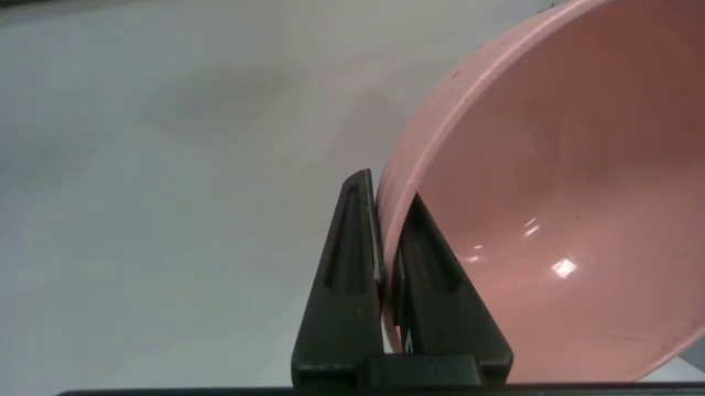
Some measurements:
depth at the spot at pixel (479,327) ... 72 mm
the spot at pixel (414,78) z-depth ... 205 mm
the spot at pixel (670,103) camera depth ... 130 mm
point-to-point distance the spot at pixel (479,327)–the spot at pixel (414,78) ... 165 mm
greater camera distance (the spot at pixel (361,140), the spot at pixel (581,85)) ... The spot at pixel (361,140)
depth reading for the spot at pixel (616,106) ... 139 mm
